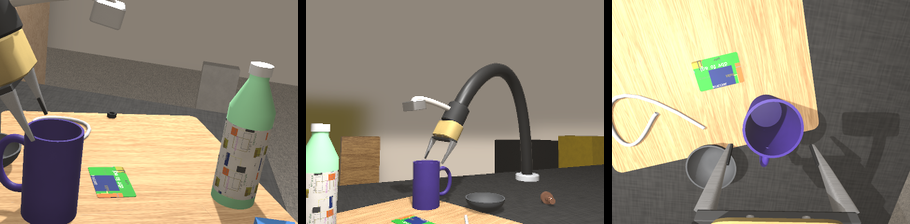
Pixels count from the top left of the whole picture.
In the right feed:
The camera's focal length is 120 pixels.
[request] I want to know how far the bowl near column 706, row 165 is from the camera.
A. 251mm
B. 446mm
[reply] A
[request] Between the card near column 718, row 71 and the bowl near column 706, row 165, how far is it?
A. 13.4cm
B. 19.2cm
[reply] B
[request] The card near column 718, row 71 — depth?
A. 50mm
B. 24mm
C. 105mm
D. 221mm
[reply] D
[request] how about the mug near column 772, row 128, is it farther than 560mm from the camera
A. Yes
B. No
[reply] B
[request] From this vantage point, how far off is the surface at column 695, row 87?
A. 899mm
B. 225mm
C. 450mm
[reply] B
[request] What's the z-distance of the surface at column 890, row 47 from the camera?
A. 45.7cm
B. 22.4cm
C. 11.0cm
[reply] B
